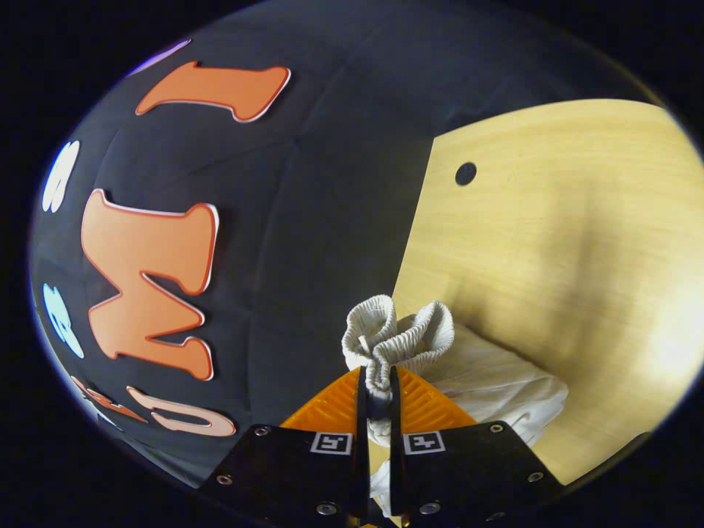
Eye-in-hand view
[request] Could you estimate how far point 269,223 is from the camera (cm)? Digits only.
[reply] 36.6
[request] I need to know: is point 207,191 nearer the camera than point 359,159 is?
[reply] Yes
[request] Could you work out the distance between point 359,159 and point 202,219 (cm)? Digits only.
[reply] 30.8
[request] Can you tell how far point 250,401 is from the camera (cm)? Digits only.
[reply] 41.7
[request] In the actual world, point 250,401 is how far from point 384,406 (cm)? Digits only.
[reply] 49.8
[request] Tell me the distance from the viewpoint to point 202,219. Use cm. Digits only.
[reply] 31.2
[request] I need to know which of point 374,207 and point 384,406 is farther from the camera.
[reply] point 374,207
